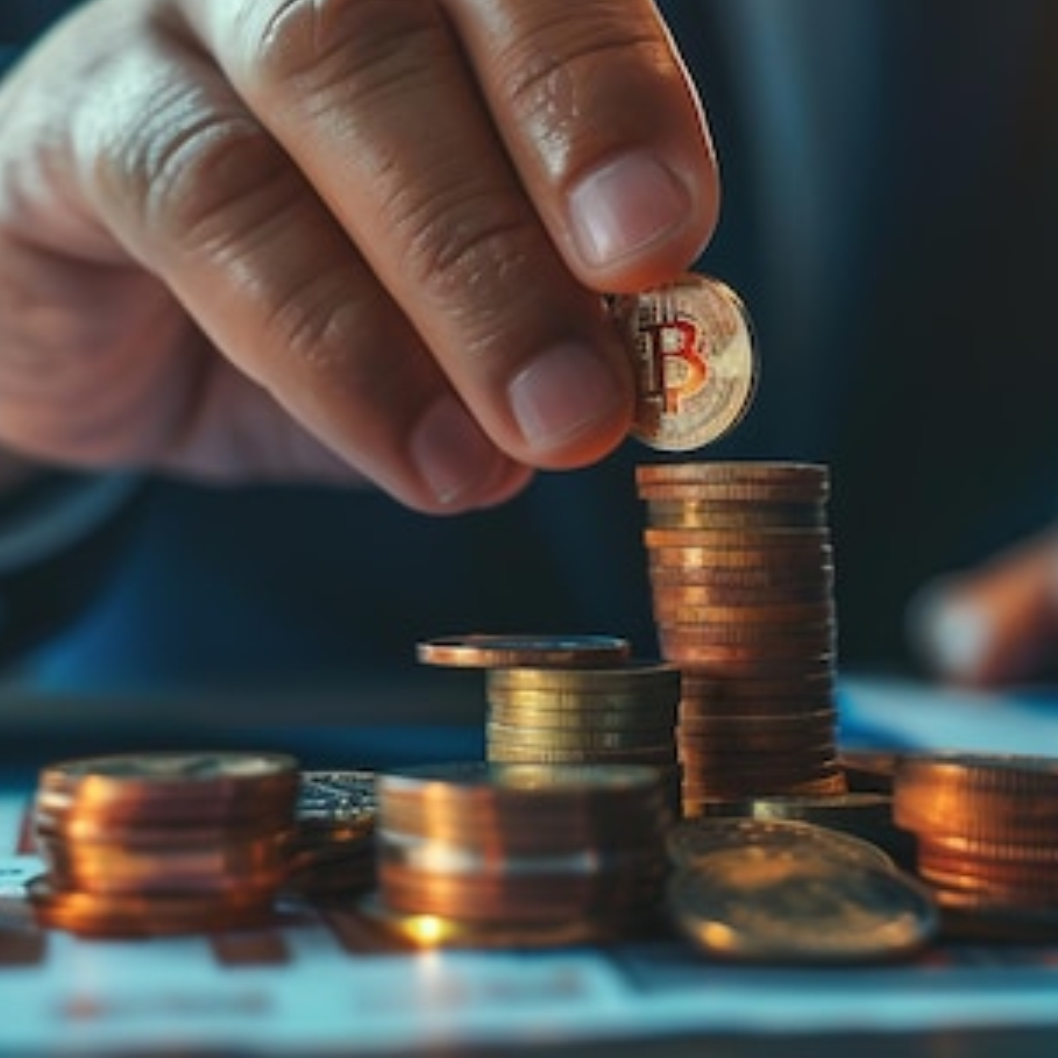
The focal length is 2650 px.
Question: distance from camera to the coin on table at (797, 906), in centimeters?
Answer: 26.2

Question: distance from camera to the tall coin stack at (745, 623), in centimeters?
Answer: 32.2

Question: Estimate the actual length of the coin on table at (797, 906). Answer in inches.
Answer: 1.0

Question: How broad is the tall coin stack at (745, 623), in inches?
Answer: 0.8

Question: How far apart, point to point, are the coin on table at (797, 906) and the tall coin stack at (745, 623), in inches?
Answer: 2.5

